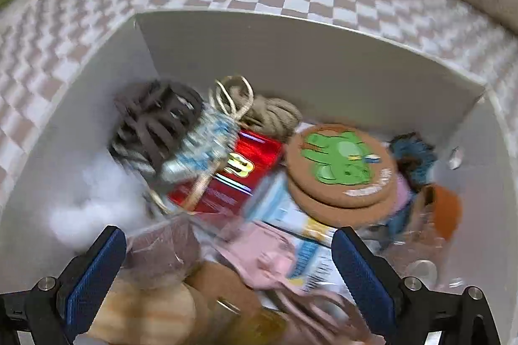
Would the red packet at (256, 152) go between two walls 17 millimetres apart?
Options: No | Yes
No

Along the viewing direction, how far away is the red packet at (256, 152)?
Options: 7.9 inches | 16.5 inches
7.9 inches

